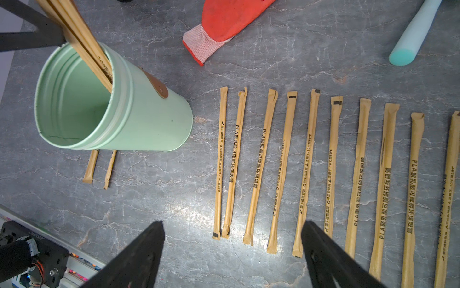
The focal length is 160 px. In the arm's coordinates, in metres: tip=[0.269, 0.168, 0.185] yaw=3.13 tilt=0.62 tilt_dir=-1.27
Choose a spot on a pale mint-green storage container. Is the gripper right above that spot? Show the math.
Pale mint-green storage container: at (87, 118)
Going straight down, the gripper lands at: (254, 188)
Error right in the image ≈ -0.195 m
Error up in the image ≈ 0.085 m
Image right, in the arm's axes = (cos(yaw), sin(yaw)) = (cos(3.13), sin(3.13)) = (-1.000, 0.012)
Image up, in the arm's axes = (-sin(yaw), cos(yaw)) = (-0.012, -1.000)
Move = error right × image right + error up × image up = -0.195 × (-1.000, 0.012) + 0.085 × (-0.012, -1.000) = (0.194, -0.087) m
New position = tip + move = (0.269, 0.168) + (0.194, -0.087) = (0.463, 0.081) m
Distance to move = √(0.194² + (-0.087)²) = 0.213 m
Lined up (within 0.02 m)? 0.213 ≥ 0.02, so no
